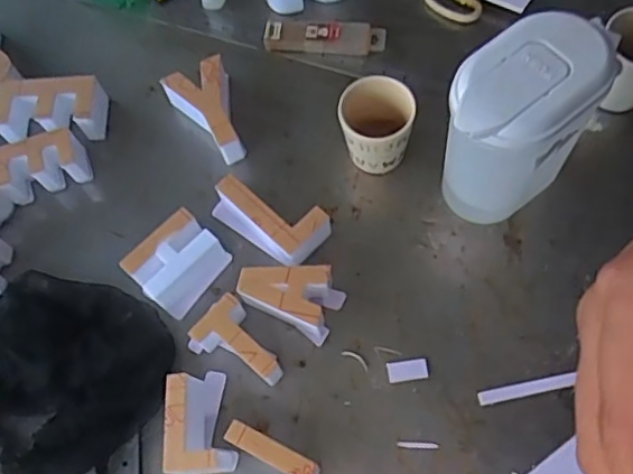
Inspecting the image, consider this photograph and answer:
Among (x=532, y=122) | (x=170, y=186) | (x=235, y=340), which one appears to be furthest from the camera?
(x=170, y=186)

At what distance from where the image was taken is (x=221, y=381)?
0.63m

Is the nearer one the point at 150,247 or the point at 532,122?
the point at 532,122

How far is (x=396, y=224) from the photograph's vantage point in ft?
2.22

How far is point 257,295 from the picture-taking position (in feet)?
2.02

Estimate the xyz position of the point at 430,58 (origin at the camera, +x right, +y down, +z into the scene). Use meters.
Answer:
(0.132, -0.206, 0.749)

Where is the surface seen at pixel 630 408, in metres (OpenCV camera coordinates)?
(0.084, 0.046, 0.174)

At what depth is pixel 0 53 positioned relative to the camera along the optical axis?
30.00 inches

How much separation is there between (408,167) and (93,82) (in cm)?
36.1

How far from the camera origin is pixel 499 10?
771 millimetres

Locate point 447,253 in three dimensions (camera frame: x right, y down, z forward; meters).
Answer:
(0.133, 0.017, 0.661)

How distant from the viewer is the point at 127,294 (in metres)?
0.66

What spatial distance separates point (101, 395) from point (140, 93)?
1.218 ft

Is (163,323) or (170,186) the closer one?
(163,323)

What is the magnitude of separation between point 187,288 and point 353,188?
0.657ft

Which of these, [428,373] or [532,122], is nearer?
[532,122]

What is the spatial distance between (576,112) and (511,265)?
0.18 meters

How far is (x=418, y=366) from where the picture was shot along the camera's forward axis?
2.017ft

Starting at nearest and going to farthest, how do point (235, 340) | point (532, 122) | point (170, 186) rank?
point (532, 122), point (235, 340), point (170, 186)

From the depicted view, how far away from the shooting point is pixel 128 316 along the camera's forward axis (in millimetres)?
660

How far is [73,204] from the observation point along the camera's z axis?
0.75 m

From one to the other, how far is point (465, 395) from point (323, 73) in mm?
395

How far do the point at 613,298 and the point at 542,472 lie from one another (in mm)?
441
